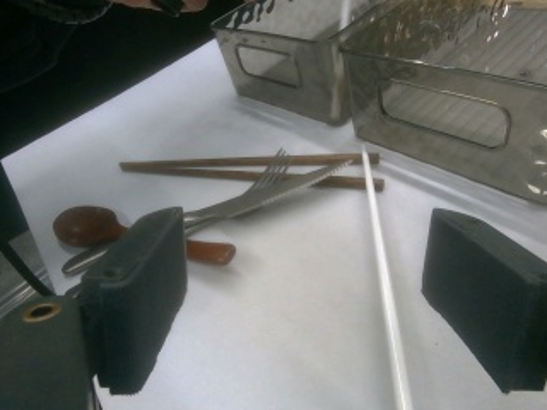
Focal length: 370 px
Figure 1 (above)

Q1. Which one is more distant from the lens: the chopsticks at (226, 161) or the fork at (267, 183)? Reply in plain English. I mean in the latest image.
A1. My answer is the chopsticks.

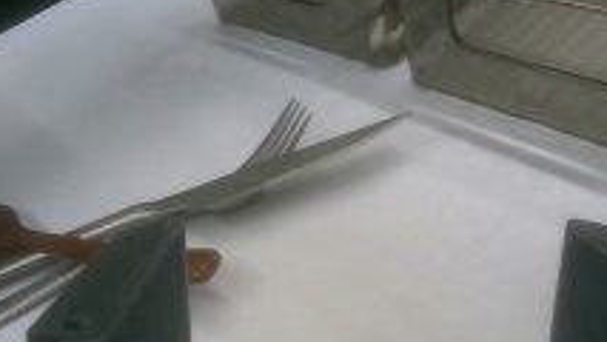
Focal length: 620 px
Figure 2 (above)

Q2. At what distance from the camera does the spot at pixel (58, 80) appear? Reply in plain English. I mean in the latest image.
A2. The depth is 41.7 cm.

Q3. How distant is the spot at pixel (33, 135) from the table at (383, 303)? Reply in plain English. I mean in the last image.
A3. About 25.1 cm apart.

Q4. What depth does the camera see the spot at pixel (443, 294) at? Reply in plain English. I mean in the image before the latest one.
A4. 9.2 cm from the camera.

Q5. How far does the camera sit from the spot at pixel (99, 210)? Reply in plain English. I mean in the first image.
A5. The depth is 30.0 cm.

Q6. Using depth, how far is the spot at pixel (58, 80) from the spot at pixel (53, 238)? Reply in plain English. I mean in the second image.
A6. About 17.6 cm.

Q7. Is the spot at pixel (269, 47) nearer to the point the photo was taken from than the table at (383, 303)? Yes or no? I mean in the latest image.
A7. No

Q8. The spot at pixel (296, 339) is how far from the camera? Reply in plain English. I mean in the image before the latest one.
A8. 20.1 cm.

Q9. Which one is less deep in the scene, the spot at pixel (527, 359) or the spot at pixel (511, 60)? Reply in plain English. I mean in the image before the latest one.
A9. The closer one is the spot at pixel (527, 359).

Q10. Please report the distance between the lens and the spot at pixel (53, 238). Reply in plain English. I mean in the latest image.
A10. Somewhere near 27.3 cm.

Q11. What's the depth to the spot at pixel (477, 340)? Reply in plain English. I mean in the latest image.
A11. About 20.2 cm.

